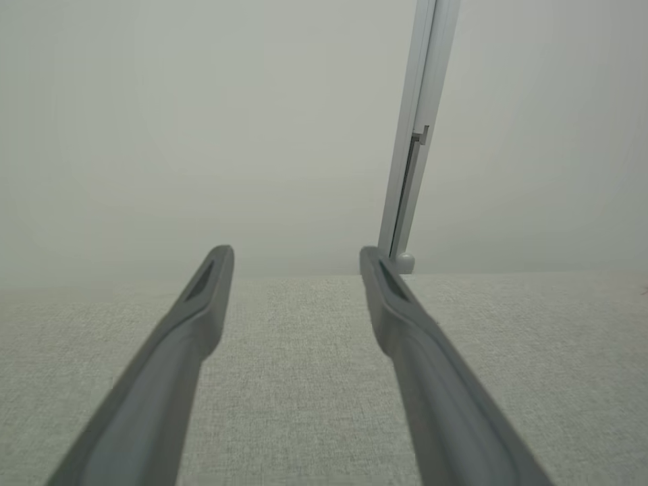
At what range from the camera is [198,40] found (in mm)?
490

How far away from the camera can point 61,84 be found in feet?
1.619

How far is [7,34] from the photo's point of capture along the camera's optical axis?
1.477 feet

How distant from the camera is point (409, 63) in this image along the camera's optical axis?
0.545m

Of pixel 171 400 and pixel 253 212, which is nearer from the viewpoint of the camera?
pixel 171 400

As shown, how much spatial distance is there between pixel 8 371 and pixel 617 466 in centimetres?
43.3

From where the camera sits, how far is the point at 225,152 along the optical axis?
1.886 ft

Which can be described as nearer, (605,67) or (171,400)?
(171,400)

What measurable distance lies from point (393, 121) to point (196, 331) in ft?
1.917

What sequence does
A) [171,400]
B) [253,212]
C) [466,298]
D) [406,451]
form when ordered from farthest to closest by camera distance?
[253,212], [466,298], [406,451], [171,400]

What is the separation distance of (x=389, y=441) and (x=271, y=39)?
545 millimetres

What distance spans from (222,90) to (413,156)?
363 mm

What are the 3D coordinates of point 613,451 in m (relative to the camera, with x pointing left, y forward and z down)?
(-0.188, 0.218, 0.135)

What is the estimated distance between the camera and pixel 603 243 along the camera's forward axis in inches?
30.48

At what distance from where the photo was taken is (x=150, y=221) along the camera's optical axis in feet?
2.033

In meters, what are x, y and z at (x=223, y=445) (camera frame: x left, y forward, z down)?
(0.062, 0.206, 0.126)

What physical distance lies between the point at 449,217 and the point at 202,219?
49.9 cm

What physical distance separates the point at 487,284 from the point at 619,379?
150 mm

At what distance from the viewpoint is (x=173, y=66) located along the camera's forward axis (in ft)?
1.650

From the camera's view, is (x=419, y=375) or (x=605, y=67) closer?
(x=419, y=375)

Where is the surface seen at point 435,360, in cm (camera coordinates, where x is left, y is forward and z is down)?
(-2.3, 6.9, 2.4)

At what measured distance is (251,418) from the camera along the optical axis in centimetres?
22.3

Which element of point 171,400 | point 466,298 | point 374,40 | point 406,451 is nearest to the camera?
point 171,400
